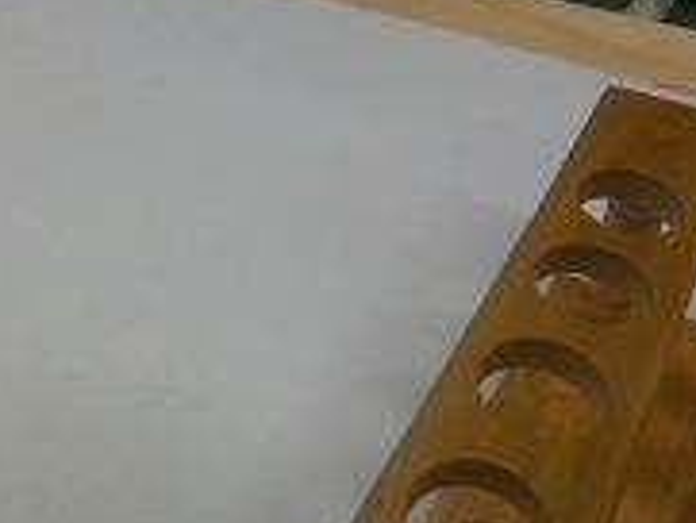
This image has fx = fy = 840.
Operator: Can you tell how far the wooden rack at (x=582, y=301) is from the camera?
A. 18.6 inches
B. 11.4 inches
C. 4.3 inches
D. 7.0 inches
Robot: D.
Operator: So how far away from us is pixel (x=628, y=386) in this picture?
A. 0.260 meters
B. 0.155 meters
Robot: B.
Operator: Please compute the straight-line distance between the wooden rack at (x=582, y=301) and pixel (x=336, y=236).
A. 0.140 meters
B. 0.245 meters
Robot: A.
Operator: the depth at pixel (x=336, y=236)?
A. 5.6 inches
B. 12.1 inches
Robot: B.
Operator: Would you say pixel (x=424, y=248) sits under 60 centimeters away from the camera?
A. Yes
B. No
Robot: A.
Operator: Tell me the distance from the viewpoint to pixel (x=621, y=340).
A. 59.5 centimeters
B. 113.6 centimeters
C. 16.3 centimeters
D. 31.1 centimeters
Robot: C.
